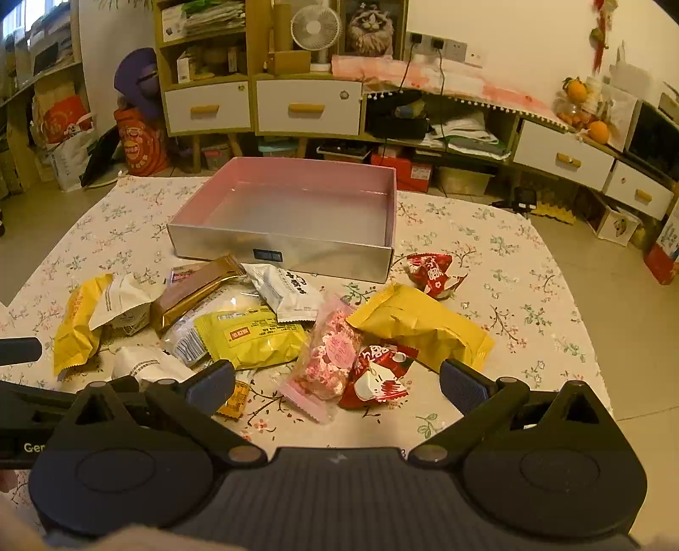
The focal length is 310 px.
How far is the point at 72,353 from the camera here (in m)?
0.215

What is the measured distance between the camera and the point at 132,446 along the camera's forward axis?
0.160ft

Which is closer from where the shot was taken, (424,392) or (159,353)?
(159,353)

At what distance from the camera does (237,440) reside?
2.37 inches

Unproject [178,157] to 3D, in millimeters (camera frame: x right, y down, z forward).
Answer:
(-707, -586, 1196)

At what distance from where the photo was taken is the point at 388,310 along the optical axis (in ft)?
0.822

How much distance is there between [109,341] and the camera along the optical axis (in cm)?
25.8

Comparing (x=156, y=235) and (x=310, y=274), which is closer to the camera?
(x=310, y=274)

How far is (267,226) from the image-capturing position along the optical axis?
1.286 feet

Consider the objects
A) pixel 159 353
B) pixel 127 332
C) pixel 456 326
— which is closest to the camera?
pixel 159 353

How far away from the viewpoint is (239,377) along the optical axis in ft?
0.762

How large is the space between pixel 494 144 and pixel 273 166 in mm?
861

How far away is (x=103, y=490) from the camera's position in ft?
0.114

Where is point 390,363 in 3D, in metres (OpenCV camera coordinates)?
(0.040, 0.057, 0.232)

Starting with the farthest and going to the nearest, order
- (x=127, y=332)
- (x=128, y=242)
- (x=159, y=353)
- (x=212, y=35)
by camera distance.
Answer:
(x=212, y=35) → (x=128, y=242) → (x=127, y=332) → (x=159, y=353)

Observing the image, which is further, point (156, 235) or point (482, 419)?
point (156, 235)

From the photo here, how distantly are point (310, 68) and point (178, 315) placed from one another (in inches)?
39.22

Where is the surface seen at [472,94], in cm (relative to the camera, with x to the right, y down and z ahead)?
(44.8, -64.1, 83.2)

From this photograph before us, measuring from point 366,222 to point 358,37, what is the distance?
1029mm

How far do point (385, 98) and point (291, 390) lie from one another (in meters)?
0.987

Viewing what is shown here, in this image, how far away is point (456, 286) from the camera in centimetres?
29.7

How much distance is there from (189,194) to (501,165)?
1.077m

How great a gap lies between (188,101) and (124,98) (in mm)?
405
